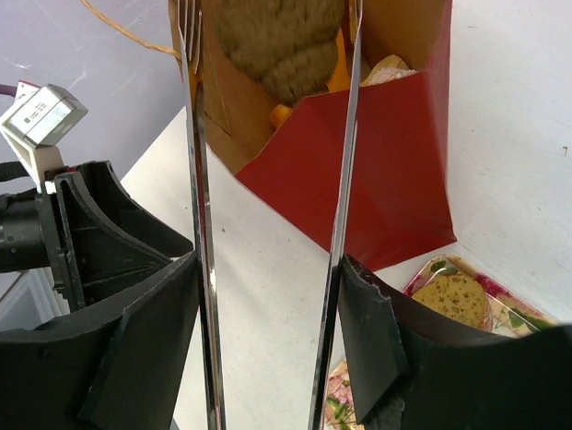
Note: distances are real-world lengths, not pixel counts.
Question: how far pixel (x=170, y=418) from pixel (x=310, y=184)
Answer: around 0.146 metres

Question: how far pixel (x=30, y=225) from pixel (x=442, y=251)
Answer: around 0.371 metres

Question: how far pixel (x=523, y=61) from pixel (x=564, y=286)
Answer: around 0.254 metres

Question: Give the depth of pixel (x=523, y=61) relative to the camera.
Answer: around 0.409 metres

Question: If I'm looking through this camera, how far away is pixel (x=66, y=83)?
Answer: around 0.544 metres

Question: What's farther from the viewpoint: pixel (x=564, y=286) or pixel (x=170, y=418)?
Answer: pixel (x=564, y=286)

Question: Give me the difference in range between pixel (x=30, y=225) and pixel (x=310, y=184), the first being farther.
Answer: around 0.041 metres

